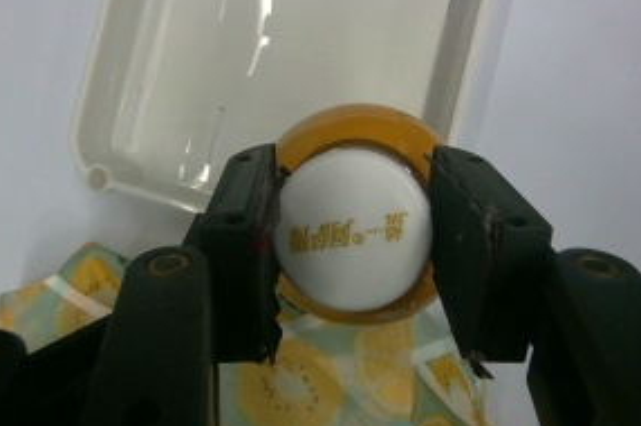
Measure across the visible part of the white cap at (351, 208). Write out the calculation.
Real size ≈ 3.2 cm
Endpoints: (351, 149), (351, 310)
Size in pixels = 310 - 149 = 161 px
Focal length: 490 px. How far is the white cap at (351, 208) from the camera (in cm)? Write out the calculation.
Depth = focal length * real size / size in pixels = 490 * 3.2 / 161 = 9.7 cm
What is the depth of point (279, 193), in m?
0.100
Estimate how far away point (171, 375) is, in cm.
5.3
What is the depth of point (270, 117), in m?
0.294
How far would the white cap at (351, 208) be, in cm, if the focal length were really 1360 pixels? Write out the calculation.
Depth = focal length * real size / size in pixels = 1360 * 3.2 / 161 = 27.0 cm
